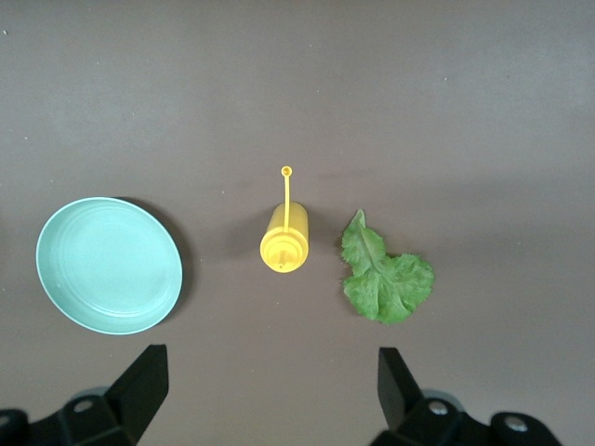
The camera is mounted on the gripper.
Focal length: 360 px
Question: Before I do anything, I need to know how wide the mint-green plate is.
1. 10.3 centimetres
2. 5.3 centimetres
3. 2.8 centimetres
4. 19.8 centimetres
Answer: 4

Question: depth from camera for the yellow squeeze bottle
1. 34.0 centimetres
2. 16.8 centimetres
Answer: 1

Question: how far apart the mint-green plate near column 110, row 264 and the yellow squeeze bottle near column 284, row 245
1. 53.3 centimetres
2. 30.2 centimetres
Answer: 2

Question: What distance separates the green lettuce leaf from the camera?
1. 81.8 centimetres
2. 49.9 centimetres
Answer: 2

